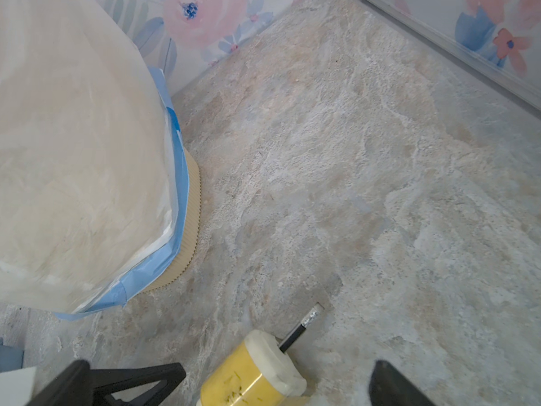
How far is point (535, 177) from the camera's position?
28.4 cm

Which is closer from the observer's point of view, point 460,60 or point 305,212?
point 305,212

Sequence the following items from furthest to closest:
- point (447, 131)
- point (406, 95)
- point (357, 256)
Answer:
1. point (406, 95)
2. point (447, 131)
3. point (357, 256)

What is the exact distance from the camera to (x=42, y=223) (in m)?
0.203

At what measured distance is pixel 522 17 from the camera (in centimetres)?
31.1

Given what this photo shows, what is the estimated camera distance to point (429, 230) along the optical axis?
292 mm

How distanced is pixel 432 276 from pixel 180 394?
10.41 inches

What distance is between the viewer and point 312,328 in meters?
0.289

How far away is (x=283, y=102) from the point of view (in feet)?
1.444

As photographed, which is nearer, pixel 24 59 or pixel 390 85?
pixel 24 59

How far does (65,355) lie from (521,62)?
62.2cm

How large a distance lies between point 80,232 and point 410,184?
307 millimetres

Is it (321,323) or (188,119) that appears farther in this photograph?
(188,119)

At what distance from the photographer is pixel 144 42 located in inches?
20.15

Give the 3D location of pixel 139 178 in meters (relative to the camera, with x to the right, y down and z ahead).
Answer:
(-0.119, -0.020, 0.258)

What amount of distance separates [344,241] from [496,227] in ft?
0.399

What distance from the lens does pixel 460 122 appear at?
0.331 meters

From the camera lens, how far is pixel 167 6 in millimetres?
490

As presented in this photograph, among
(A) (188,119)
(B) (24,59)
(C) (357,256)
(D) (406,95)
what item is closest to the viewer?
(B) (24,59)

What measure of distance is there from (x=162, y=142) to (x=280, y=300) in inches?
7.75

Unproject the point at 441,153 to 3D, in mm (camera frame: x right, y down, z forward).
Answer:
(166, -46, 323)

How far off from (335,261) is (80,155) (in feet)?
0.794

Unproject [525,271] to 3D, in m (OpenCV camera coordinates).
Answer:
(0.191, 0.049, 0.256)
